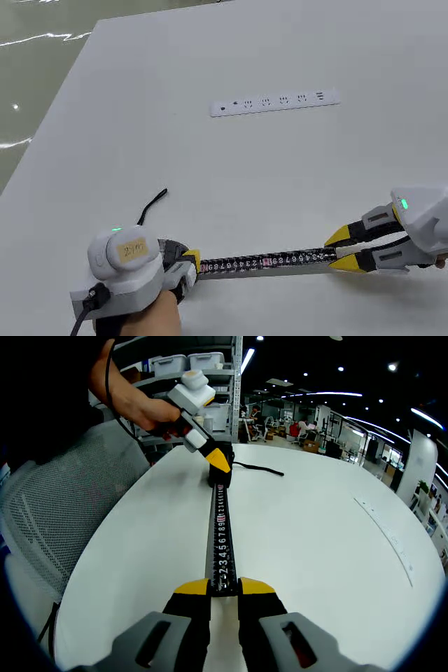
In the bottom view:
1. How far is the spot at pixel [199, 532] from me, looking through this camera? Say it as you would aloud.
nineteen centimetres
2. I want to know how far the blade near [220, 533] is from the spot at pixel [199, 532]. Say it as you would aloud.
three centimetres
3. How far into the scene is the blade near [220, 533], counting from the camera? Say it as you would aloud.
seventeen centimetres
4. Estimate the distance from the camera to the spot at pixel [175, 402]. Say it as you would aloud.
nineteen centimetres
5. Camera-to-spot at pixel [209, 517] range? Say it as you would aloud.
twenty-two centimetres
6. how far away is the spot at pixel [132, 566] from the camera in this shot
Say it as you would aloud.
fourteen centimetres
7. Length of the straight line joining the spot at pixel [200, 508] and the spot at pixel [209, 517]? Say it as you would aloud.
three centimetres
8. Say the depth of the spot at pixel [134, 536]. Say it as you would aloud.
eighteen centimetres
